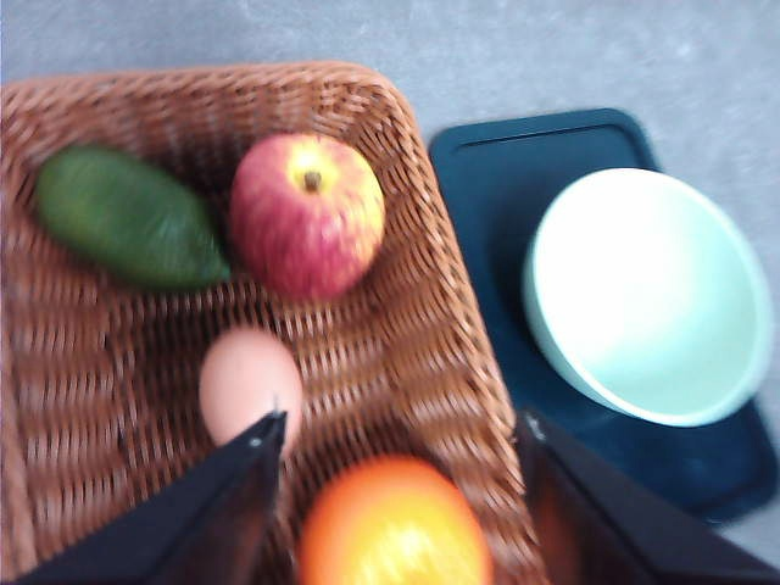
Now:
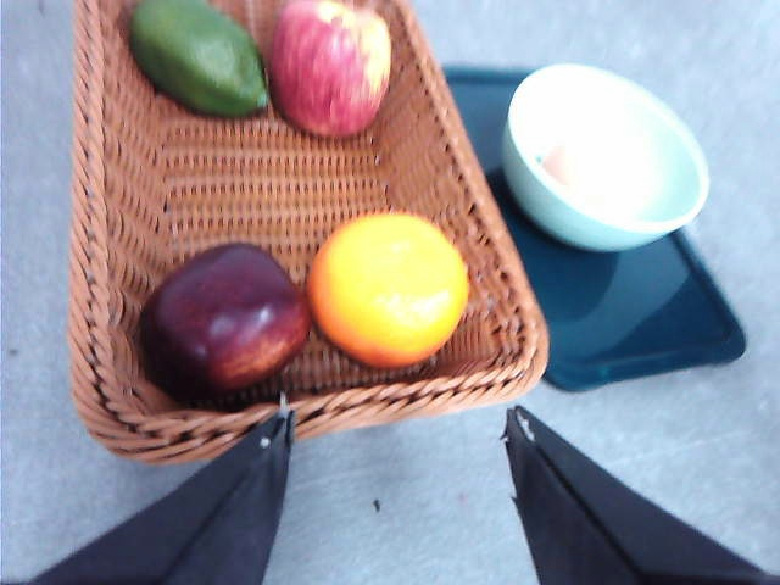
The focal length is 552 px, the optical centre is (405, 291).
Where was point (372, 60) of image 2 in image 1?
[361, 237]
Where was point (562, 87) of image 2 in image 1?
[599, 190]
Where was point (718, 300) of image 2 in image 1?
[754, 427]
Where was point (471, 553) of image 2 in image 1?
out of view
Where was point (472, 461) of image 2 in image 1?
out of view
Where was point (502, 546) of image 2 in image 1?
out of view
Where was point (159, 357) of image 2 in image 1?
out of view
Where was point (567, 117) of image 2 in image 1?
[601, 216]
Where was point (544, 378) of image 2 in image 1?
hidden
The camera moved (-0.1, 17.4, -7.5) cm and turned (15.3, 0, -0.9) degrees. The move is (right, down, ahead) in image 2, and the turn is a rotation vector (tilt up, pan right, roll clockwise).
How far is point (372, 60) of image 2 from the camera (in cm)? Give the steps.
In image 1: (361, 237)
Lens distortion: small
Corrected for the turn = (361, 237) rotated by (-15.3, 0, 0.9) degrees = (360, 385)
Shift in y = 385 - 60 = 325 px
Pixels from centre = 385 - 291 = 94 px
Depth = (focal length * move down - pixels from centre * move ahead) / shift = (552 * 17.4 - 94 * (-7.5)) / 325 = (9604.8 - (-705)) / 325 = 10309.8 / 325 = 31.7 cm
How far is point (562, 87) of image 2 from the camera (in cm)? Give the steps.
In image 1: (599, 190)
Lens distortion: small
Corrected for the turn = (599, 190) rotated by (-15.3, 0, 0.9) degrees = (597, 342)
Shift in y = 342 - 87 = 255 px
Pixels from centre = 342 - 291 = 51 px
Depth = (focal length * move down - pixels from centre * move ahead) / shift = (552 * 17.4 - 51 * (-7.5)) / 255 = (9604.8 - (-382.5)) / 255 = 9987.3 / 255 = 39.2 cm
